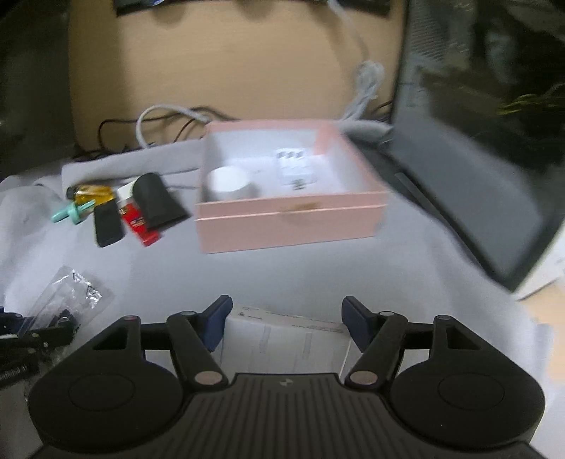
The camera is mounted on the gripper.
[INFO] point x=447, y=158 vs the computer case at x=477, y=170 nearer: the computer case at x=477, y=170
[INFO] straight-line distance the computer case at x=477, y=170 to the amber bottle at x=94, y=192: 0.52 m
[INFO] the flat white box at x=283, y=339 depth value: 0.12 m
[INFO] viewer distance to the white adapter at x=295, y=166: 0.40 m
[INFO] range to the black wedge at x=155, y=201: 0.29 m
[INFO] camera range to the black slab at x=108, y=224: 0.29 m
